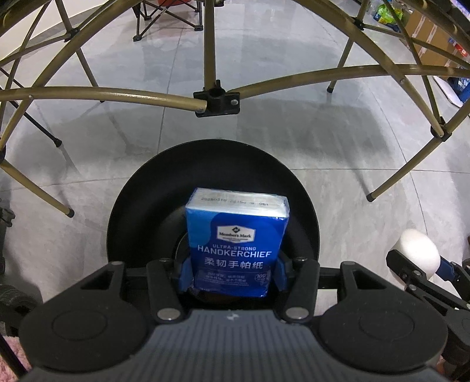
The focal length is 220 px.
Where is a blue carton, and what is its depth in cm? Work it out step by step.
Location: (235, 231)
Opposite edges: (188, 239), (279, 247)
Size in the image = √((279 - 188)² + (247 - 239)²) = 91 px
Real size ≈ 4.8 cm
Depth = focal length · real size / size in the image = 220 · 4.8 / 91 = 11.6 cm
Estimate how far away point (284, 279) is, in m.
0.100
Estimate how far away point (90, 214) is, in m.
0.472
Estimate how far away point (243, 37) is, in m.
0.794
